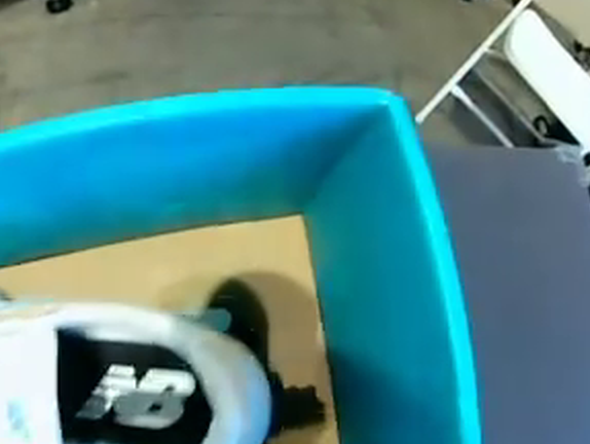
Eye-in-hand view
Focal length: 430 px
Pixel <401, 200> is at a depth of 16.1 cm.
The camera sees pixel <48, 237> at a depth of 20.4 cm.
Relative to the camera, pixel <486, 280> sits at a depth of 31.5 cm.
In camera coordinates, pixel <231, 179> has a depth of 20.1 cm.
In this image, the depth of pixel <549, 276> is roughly 33.6 cm.
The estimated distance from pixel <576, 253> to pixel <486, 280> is 13.1 cm.
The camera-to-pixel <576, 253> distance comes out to 35.4 cm.
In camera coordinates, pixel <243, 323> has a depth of 25.4 cm.
